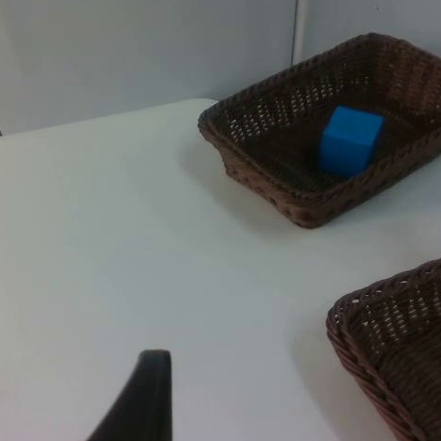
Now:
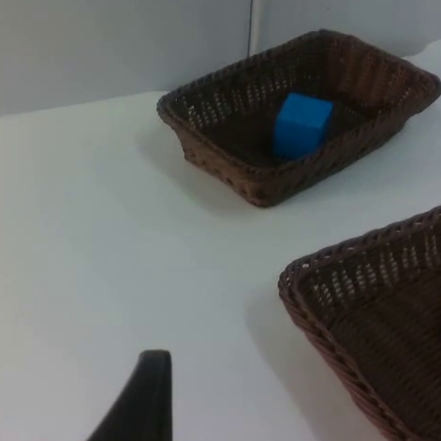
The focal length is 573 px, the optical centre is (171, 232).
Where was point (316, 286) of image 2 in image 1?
[365, 323]
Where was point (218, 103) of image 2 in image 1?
[261, 115]
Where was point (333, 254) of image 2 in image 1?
[385, 288]
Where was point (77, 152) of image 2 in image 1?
[116, 166]
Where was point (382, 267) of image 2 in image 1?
[436, 300]
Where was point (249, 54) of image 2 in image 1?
[293, 58]
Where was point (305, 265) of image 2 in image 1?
[355, 301]
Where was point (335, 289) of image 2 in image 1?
[386, 324]
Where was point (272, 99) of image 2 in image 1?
[318, 108]
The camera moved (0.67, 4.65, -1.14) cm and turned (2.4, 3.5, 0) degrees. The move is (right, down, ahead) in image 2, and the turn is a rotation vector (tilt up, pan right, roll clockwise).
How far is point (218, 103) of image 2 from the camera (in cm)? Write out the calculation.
Match in image 1: (261, 115)
Lens distortion: small
Without the rotation = (261, 115) rotated by (-2.4, -3.5, 0) degrees = (225, 141)
Shift in y = 141 − 103 = 38 px
Pixels from centre = 141 − 232 = -91 px
Depth = (focal length × move down − pixels from centre × move ahead) ÷ shift = (573 × 4.65 − (-91) × (-1.14)) ÷ 38 = (2664.45 − 103.74) ÷ 38 = 2560.71 ÷ 38 = 67.4 cm
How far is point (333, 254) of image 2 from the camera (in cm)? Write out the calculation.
Match in image 1: (385, 288)
Lens distortion: small
Without the rotation = (385, 288) rotated by (-2.4, -3.5, 0) degrees = (347, 311)
Shift in y = 311 − 254 = 57 px
Pixels from centre = 311 − 232 = 79 px
Depth = (focal length × move down − pixels from centre × move ahead) ÷ shift = (573 × 4.65 − 79 × (-1.14)) ÷ 57 = (2664.45 − (-90.06)) ÷ 57 = 2754.51 ÷ 57 = 48.3 cm
